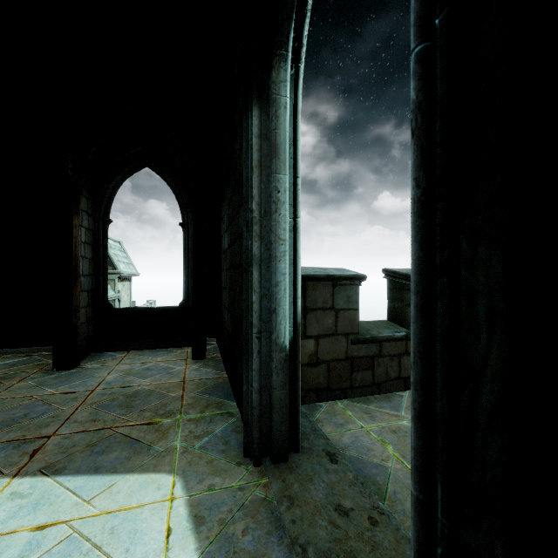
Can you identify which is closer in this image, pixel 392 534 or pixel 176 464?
pixel 392 534

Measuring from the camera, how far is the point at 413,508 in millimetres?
614

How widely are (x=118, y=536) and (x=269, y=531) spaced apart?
0.92 m

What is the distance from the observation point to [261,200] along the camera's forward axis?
2340 millimetres

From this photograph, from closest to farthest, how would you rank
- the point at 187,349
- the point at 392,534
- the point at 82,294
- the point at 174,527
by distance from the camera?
the point at 392,534
the point at 174,527
the point at 82,294
the point at 187,349

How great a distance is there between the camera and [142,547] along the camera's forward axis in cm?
163

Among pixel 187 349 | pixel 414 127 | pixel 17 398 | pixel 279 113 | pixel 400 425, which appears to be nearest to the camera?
pixel 414 127

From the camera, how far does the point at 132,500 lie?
6.47 ft

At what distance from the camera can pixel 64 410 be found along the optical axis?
131 inches

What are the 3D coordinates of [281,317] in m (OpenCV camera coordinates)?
(0.02, 0.32, 2.29)

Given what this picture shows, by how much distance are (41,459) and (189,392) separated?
1.64 meters

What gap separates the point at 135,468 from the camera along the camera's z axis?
2.31m

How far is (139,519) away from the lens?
182 centimetres

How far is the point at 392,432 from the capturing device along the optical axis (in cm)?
286

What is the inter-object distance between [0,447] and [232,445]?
2.15 metres

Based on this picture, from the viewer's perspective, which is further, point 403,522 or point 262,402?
point 262,402

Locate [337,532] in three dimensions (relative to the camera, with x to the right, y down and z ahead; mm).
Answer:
(351, 1512, 1666)

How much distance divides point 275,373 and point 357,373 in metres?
1.84

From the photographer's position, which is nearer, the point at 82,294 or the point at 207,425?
the point at 207,425

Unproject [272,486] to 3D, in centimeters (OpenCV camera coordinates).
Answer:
(-5, 151, 203)

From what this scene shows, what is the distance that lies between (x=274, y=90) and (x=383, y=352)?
330 centimetres

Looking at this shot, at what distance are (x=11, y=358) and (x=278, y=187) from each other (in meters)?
6.56

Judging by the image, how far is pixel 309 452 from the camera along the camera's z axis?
2.44 meters
